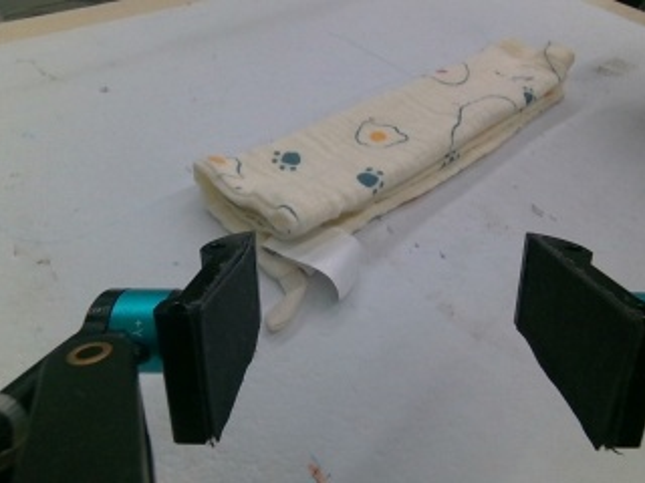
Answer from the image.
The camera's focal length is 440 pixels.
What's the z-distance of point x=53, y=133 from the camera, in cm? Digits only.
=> 26.0
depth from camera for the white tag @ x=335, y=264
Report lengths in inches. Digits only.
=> 7.6
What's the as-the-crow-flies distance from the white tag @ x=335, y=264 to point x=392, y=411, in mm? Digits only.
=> 65
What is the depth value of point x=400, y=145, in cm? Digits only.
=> 23.8
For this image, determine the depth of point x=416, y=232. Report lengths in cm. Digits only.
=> 23.0
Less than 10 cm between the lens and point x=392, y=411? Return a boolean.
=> False
